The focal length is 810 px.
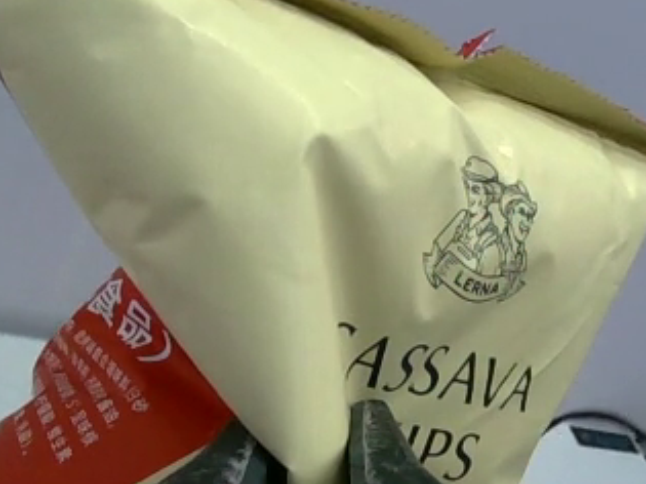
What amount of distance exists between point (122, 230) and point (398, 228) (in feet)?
0.14

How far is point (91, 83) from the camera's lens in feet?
0.38

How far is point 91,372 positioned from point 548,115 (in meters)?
0.11

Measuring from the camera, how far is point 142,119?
0.376ft

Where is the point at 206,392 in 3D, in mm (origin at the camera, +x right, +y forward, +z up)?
(-19, 130, -25)

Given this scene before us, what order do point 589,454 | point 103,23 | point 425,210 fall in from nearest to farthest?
point 103,23 < point 425,210 < point 589,454

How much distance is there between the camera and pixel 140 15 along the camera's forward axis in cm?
11.5

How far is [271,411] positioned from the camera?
0.372 ft

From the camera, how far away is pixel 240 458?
107 mm

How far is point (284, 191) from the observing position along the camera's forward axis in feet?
0.38

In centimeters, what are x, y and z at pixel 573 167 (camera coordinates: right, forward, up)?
(5.2, 16.9, 1.6)

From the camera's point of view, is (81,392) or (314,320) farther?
(81,392)

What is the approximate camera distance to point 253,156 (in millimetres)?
116

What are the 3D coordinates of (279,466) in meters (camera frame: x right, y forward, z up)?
(-0.006, 0.115, -0.033)

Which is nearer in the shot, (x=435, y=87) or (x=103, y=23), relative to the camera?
(x=103, y=23)

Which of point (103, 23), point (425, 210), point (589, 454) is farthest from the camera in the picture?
point (589, 454)

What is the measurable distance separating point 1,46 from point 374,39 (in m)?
0.06

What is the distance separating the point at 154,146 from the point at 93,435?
0.183 ft

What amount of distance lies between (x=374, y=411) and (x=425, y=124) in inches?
1.93

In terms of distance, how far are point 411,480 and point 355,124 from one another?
5.5cm

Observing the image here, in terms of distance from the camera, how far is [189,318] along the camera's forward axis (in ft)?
0.38

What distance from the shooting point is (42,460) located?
0.14m

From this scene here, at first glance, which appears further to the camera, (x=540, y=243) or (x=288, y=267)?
(x=540, y=243)
